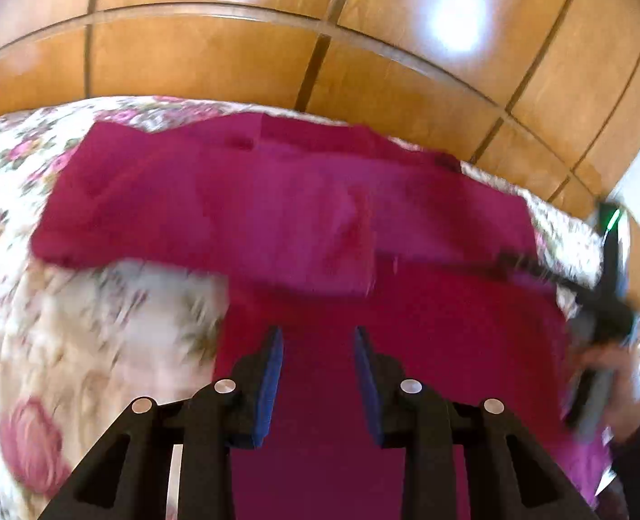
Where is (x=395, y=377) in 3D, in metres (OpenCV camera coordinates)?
(0.025, 0.038, 0.083)

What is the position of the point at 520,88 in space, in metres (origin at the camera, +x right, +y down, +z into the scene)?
(0.408, -0.349, 0.376)

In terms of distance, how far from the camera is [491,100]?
1.337 feet

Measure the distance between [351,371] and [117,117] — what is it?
34.7cm

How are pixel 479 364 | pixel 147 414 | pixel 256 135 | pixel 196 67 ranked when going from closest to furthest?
pixel 147 414, pixel 479 364, pixel 256 135, pixel 196 67

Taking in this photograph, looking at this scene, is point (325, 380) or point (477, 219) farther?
point (477, 219)

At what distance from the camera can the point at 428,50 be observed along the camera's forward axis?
33.8 centimetres

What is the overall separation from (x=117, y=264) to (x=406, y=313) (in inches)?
7.82

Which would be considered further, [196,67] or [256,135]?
[196,67]

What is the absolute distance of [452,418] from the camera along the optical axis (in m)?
0.066

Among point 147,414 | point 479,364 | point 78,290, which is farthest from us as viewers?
point 479,364

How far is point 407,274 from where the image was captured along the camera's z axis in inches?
8.09

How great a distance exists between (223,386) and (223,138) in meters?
0.224

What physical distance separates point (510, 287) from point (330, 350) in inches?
8.35

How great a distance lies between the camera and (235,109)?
0.319 meters

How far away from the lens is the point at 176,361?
12.8 centimetres

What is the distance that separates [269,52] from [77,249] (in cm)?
37.4

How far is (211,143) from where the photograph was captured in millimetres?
222

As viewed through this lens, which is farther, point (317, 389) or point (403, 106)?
point (403, 106)

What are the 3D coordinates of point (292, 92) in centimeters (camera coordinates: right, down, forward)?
(-4.3, -27.0, 39.0)

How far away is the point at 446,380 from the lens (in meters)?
0.157

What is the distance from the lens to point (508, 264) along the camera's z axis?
9.68 inches

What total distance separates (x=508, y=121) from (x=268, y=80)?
48.9 centimetres
